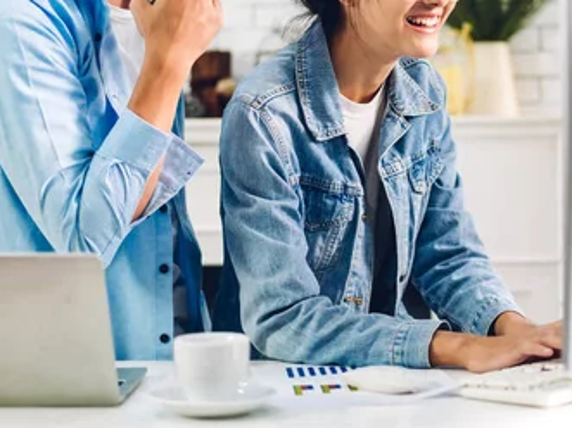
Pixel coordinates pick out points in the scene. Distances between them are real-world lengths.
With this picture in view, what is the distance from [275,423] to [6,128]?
573 millimetres

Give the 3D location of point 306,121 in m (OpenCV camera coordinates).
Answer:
(0.03, -0.13, 1.79)

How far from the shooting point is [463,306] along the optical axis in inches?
73.1

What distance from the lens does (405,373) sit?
4.71 feet

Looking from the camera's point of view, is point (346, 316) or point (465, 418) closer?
point (465, 418)

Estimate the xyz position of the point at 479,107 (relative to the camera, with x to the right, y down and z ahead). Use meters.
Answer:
(0.56, -0.31, 3.67)

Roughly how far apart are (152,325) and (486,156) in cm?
200

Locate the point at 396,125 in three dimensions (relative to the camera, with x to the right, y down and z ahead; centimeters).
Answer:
(16, -13, 189)

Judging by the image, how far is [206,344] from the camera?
134cm

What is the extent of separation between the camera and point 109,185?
5.19 ft

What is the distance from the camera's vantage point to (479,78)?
3690mm

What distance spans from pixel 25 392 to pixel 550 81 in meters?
2.75

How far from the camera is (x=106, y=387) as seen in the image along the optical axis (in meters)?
1.37

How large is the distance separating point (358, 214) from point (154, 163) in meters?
0.35

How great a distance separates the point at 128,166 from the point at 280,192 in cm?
21

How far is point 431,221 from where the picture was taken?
6.45 ft

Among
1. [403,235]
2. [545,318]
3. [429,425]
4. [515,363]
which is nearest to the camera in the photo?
[429,425]

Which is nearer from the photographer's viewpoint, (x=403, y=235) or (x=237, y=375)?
(x=237, y=375)

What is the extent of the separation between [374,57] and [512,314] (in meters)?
0.44

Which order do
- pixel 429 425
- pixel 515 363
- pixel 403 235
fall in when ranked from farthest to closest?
1. pixel 403 235
2. pixel 515 363
3. pixel 429 425

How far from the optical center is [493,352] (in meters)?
1.54

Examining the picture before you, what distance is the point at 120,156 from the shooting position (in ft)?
5.27

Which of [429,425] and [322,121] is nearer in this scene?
[429,425]
